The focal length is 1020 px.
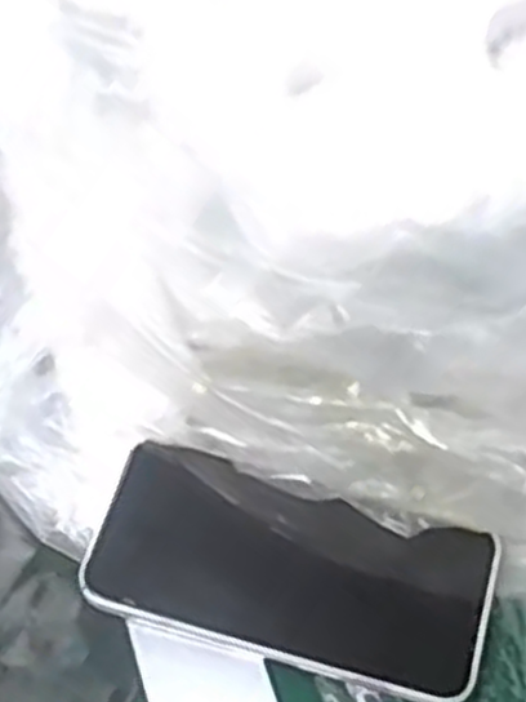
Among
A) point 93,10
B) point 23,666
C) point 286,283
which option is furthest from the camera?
point 23,666

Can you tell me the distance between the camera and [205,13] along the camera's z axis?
1.592ft

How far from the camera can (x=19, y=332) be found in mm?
463

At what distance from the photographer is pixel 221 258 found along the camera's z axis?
15.45 inches

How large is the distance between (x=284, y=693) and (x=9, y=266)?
239 millimetres

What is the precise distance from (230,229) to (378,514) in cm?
12.9

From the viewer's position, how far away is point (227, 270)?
0.389 metres

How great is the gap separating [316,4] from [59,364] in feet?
0.670

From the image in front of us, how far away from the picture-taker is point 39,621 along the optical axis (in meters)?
0.849

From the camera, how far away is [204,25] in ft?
1.574

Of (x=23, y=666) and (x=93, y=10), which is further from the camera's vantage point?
(x=23, y=666)

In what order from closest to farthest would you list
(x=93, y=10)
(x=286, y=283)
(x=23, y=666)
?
(x=286, y=283) < (x=93, y=10) < (x=23, y=666)

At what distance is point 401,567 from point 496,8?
26.2cm

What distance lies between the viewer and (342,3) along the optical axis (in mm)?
490

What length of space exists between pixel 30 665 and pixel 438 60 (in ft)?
2.101

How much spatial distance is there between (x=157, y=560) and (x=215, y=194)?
16.1 centimetres

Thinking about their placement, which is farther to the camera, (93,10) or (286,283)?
(93,10)

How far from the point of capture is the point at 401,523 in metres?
0.408

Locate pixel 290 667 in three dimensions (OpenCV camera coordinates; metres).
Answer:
(0.011, 0.125, 0.391)

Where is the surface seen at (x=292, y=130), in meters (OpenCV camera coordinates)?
(0.012, -0.089, 0.429)

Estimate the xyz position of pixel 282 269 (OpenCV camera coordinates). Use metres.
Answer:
(0.007, -0.029, 0.374)

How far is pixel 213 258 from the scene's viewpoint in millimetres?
396
